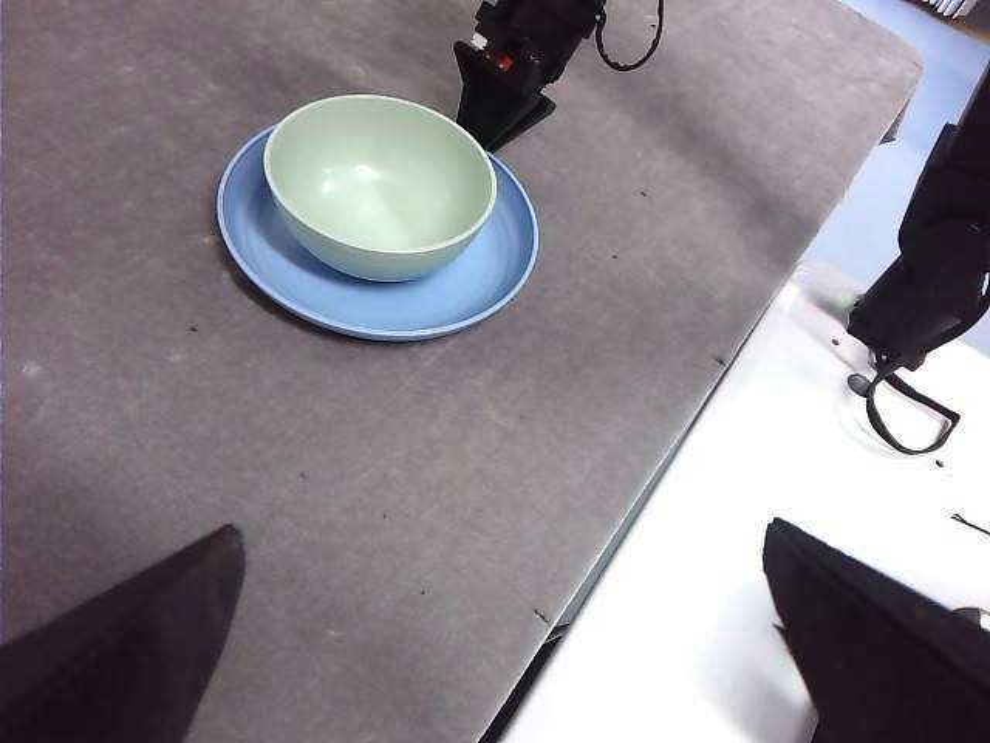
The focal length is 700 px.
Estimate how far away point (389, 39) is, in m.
0.600
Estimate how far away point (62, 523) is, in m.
0.324
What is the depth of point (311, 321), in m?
0.400
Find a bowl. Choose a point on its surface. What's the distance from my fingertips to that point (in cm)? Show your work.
Where the fingertips would meet: pixel (512, 541), depth: about 12.3 cm
Bowl: pixel (379, 178), depth: about 47.8 cm
Ahead = object depth - fingertip depth = 47.8 - 12.3 = 35.5 cm
Right of the fingertips: about -8.7 cm
Down from the fingertips: about -16.1 cm
Distance = sqrt(ahead^2 + right^2 + down^2) = sqrt(35.5^2 + (-8.7)^2 + (-16.1)^2) = 39.9 cm
